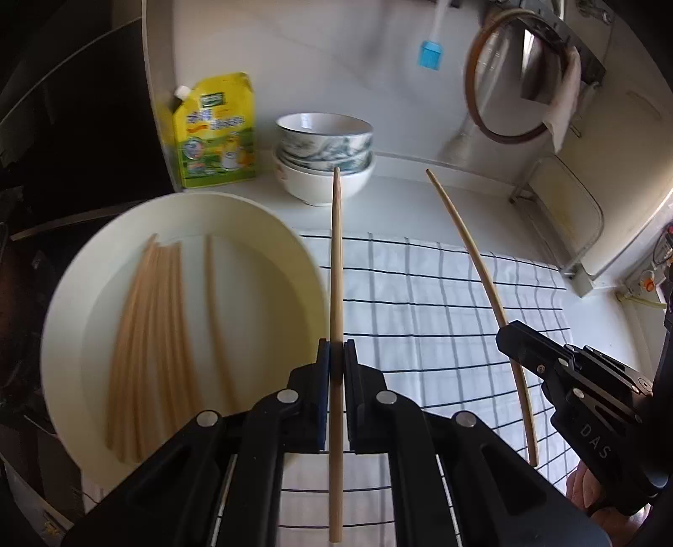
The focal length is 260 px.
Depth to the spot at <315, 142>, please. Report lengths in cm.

I'd estimate 24.3cm.

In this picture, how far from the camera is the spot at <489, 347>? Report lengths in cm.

About 27.0cm.

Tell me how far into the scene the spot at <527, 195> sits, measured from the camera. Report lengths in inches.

The depth is 18.1in.

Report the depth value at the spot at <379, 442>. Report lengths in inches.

Its depth is about 2.7in.

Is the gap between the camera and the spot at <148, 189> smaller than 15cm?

No.

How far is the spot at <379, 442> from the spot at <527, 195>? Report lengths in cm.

Somewhere around 64.1cm.

